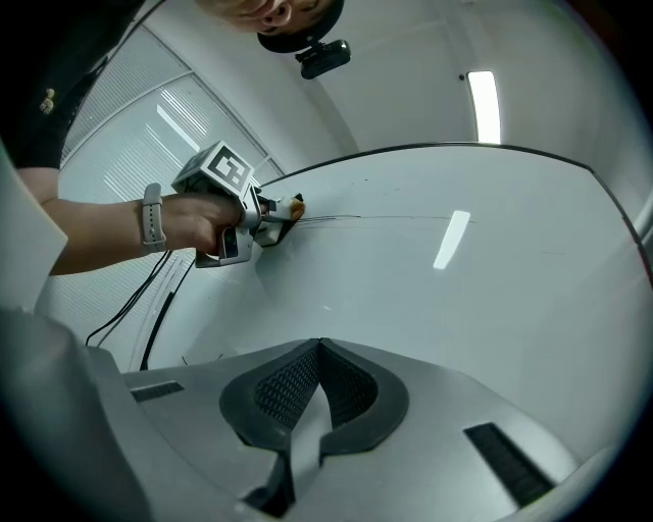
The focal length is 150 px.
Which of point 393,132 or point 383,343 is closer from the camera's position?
point 383,343

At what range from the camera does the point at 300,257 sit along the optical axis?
0.224m

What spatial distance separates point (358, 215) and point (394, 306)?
13.8 cm

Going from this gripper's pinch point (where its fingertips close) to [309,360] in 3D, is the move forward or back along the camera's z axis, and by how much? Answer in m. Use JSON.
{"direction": "back", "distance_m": 0.022}

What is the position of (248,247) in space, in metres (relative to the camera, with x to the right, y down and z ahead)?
(-0.113, -0.018, 0.209)

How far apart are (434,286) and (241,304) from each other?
0.865ft

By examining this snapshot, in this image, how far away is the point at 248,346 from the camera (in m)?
0.172

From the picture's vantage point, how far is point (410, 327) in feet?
0.361

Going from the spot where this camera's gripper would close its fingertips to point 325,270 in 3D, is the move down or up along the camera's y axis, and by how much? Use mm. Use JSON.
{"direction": "up", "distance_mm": 39}

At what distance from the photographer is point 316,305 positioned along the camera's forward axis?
16.5 centimetres

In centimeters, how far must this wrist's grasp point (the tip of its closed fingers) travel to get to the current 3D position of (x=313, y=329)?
4.8

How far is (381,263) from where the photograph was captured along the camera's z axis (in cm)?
15.7

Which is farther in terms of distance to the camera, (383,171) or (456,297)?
(383,171)

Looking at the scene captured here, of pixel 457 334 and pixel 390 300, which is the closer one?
pixel 457 334

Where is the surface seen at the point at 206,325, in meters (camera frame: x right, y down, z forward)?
(-0.231, 0.128, 0.240)

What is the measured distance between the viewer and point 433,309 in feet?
0.357

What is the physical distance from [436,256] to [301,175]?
1.322 ft

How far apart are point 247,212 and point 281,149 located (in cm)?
148.6

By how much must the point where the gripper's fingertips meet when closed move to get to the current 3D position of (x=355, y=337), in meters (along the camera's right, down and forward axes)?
(0.033, 0.017, 0.020)

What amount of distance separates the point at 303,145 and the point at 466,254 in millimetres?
1803

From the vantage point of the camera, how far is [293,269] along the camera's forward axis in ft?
0.712

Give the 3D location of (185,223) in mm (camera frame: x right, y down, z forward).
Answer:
(-164, -42, 140)

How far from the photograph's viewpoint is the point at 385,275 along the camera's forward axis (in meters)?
0.147

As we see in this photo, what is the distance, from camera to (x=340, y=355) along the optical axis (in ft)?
0.254

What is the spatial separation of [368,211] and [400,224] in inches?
2.12

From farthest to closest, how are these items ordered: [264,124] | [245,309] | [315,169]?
[264,124]
[315,169]
[245,309]

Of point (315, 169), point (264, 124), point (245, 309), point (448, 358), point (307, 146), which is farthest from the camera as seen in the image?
point (307, 146)
